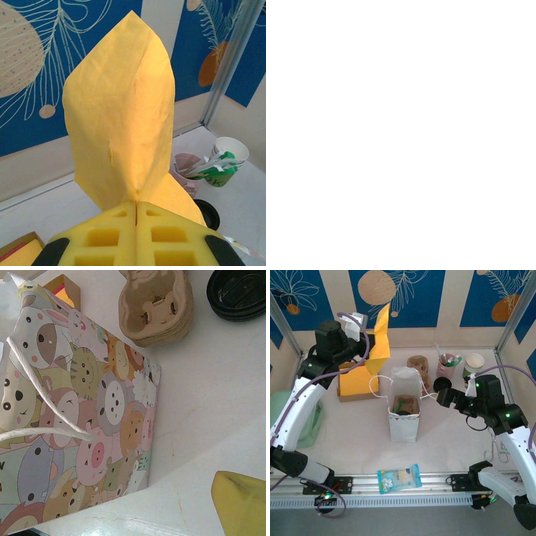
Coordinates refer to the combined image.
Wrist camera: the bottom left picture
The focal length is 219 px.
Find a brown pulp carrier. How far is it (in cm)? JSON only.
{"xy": [156, 304], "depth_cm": 34.9}
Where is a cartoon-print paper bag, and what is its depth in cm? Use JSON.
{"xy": [92, 431], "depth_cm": 20.0}
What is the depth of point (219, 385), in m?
0.312
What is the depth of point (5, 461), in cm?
13.1
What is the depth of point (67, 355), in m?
0.167
